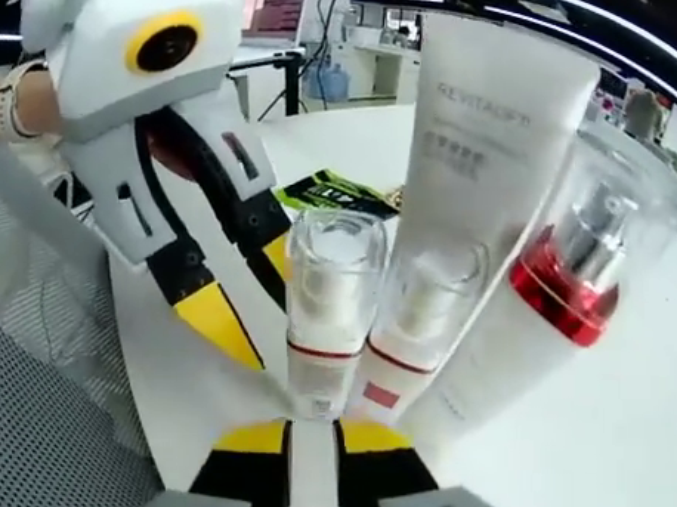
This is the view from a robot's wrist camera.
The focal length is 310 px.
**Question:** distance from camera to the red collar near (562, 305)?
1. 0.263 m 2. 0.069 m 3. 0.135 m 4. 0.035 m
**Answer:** 2. 0.069 m

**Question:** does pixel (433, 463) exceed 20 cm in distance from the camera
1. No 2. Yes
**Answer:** 1. No

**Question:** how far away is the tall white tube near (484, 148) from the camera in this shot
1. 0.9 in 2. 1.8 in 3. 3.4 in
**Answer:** 3. 3.4 in

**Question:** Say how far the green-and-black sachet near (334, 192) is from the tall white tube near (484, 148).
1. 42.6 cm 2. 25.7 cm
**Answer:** 2. 25.7 cm

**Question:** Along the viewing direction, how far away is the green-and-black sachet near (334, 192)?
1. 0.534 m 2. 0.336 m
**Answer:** 2. 0.336 m

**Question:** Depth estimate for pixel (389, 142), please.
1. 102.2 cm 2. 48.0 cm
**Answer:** 2. 48.0 cm

